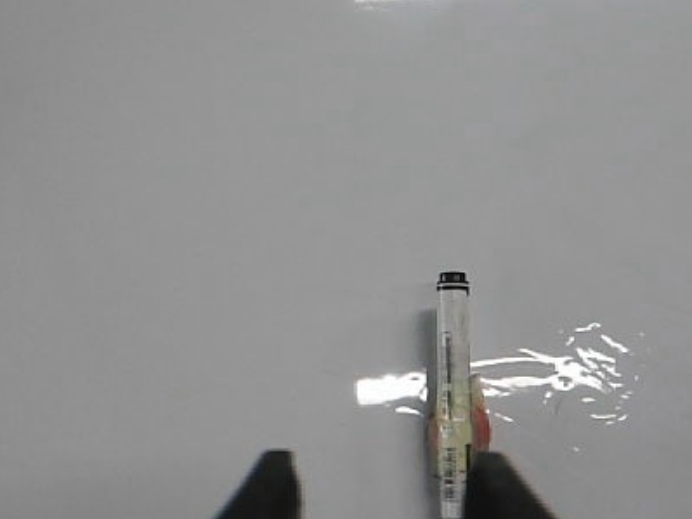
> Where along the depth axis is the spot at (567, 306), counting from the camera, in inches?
16.7
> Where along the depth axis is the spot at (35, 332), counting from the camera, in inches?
16.3
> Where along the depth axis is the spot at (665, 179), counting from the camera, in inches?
17.3
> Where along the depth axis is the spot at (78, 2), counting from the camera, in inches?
17.4
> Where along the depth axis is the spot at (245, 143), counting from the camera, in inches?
17.1
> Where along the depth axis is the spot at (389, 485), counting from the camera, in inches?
15.9
